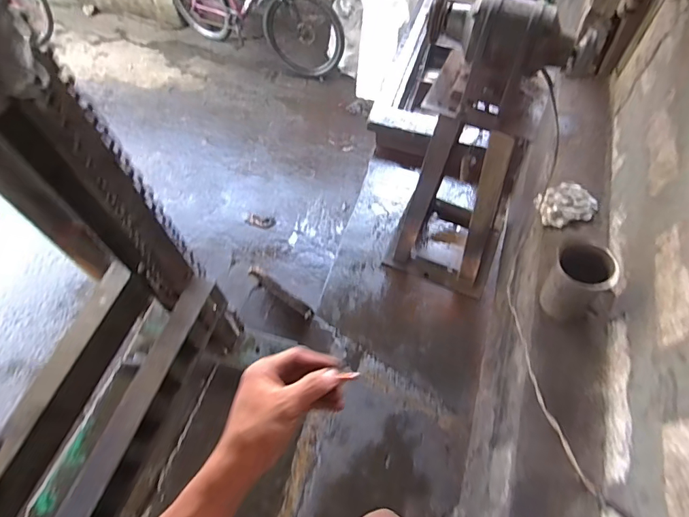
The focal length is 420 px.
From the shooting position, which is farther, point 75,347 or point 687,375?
point 75,347

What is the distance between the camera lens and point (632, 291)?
977mm

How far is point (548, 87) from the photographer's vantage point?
3.885 feet

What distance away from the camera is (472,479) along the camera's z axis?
1275mm

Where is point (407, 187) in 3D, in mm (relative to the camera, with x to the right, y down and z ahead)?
(315, -351, 2088)

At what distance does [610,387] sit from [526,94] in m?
0.800

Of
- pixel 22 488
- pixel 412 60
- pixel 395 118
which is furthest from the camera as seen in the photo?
pixel 412 60

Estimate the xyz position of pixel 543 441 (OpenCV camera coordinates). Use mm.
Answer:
(441, 405, 898)

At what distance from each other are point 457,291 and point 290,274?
51.91 inches

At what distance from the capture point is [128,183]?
82.5 centimetres

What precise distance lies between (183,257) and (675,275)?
1.117 m

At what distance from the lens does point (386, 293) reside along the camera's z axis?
1.754m

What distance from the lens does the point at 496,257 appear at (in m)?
1.833

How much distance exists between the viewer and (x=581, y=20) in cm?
149.1

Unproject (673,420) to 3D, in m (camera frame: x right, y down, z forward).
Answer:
(0.586, 0.289, 0.707)

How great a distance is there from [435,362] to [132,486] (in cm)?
103.1

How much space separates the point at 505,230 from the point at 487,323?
503mm

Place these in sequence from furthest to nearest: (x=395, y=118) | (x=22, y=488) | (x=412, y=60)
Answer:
(x=412, y=60) > (x=395, y=118) > (x=22, y=488)

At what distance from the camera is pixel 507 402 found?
1076 millimetres

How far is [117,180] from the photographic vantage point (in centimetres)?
78.5

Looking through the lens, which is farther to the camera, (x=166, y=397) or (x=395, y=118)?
(x=395, y=118)

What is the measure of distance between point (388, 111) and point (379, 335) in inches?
45.79

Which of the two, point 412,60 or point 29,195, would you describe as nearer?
point 29,195
